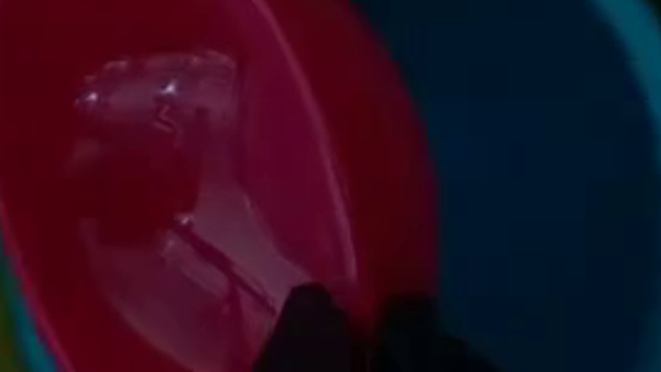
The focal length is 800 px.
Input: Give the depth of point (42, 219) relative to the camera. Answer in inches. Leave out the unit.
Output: 6.2
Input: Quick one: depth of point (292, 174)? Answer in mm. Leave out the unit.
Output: 138
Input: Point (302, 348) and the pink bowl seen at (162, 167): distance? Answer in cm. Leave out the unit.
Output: 7.8
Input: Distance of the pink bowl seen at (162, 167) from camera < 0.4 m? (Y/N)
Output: Y.
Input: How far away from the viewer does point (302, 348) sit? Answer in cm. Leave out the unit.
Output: 8.6
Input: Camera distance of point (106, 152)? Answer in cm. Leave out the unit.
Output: 15.7
